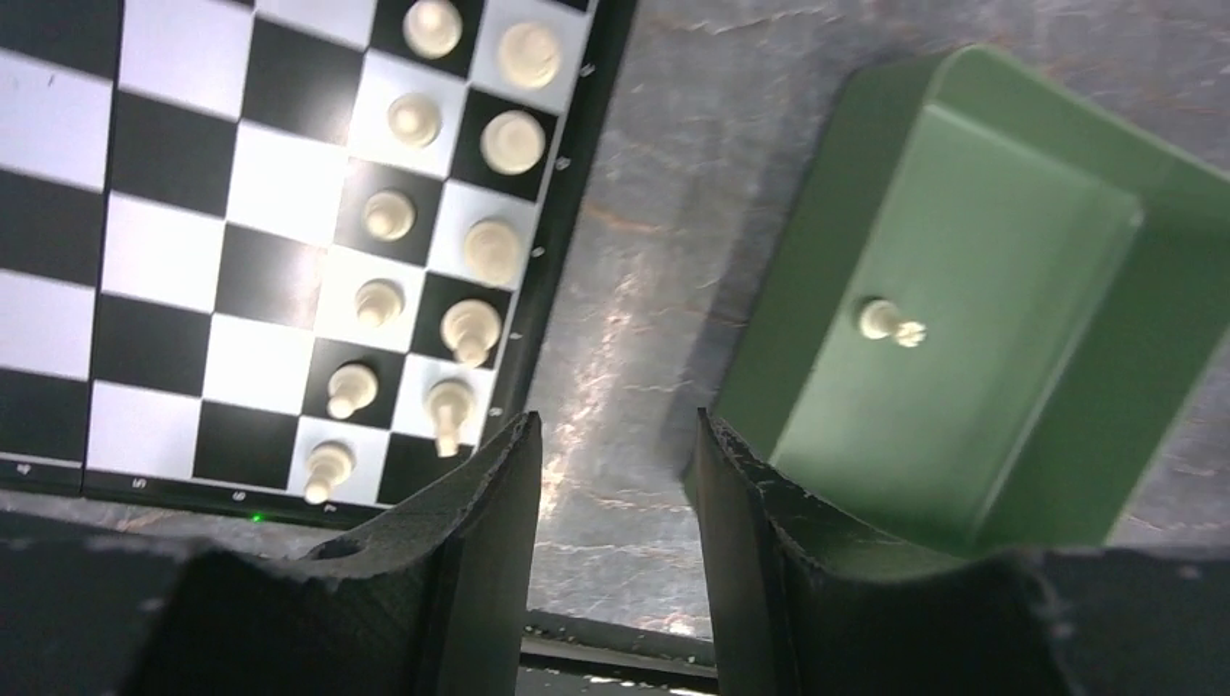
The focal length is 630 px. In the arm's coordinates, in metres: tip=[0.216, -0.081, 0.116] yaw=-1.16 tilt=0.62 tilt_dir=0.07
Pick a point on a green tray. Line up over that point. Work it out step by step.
Green tray: pixel (1001, 210)
Where the gripper would land: (556, 318)
Error right in the image ≈ 0.203 m
Error up in the image ≈ 0.039 m
Image right, in the arm's axes = (cos(yaw), sin(yaw)) = (cos(-1.16), sin(-1.16)) = (0.399, -0.917)
Image up, in the arm's axes = (-sin(yaw), cos(yaw)) = (0.917, 0.399)
Move = error right × image right + error up × image up = 0.203 × (0.399, -0.917) + 0.039 × (0.917, 0.399) = (0.117, -0.171) m
New position = tip + move = (0.216, -0.081) + (0.117, -0.171) = (0.333, -0.252) m
Distance to move = √(0.117² + (-0.171)²) = 0.207 m
Lined up to begin with (within 0.02 m)? 0.207 ≥ 0.02, so no
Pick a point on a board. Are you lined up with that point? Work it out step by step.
Board: pixel (202, 151)
Where the gripper would land: (556, 318)
Error right in the image ≈ -0.110 m
Error up in the image ≈ 0.064 m
Image right, in the arm's axes = (cos(yaw), sin(yaw)) = (cos(-1.16), sin(-1.16)) = (0.399, -0.917)
Image up, in the arm's axes = (-sin(yaw), cos(yaw)) = (0.917, 0.399)
Move = error right × image right + error up × image up = -0.110 × (0.399, -0.917) + 0.064 × (0.917, 0.399) = (0.015, 0.126) m
New position = tip + move = (0.216, -0.081) + (0.015, 0.126) = (0.231, 0.045) m
Distance to move = √(0.015² + 0.126²) = 0.127 m
Lined up (within 0.02 m)? 0.127 ≥ 0.02, so no
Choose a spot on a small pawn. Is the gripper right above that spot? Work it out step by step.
Small pawn: pixel (450, 398)
Where the gripper would land: (556, 318)
Error right in the image ≈ -0.042 m
Error up in the image ≈ -0.021 m
Image right, in the arm's axes = (cos(yaw), sin(yaw)) = (cos(-1.16), sin(-1.16)) = (0.399, -0.917)
Image up, in the arm's axes = (-sin(yaw), cos(yaw)) = (0.917, 0.399)
Move = error right × image right + error up × image up = -0.042 × (0.399, -0.917) + (-0.021) × (0.917, 0.399) = (-0.036, 0.030) m
New position = tip + move = (0.216, -0.081) + (-0.036, 0.030) = (0.180, -0.051) m
Distance to move = √((-0.036)² + 0.030²) = 0.047 m
Lined up (within 0.02 m)? 0.047 ≥ 0.02, so no
